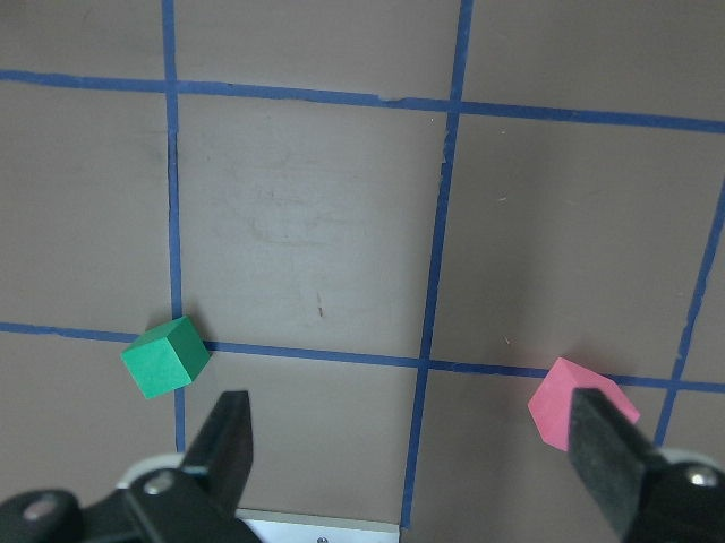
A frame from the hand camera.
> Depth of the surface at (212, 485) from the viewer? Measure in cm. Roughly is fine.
11 centimetres
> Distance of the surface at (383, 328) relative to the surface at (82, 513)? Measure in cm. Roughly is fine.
41 centimetres
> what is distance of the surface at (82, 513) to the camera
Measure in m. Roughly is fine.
0.10 metres
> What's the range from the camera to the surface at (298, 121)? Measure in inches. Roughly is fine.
18 inches
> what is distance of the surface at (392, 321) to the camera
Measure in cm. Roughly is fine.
50 centimetres
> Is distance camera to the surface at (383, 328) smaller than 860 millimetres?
Yes
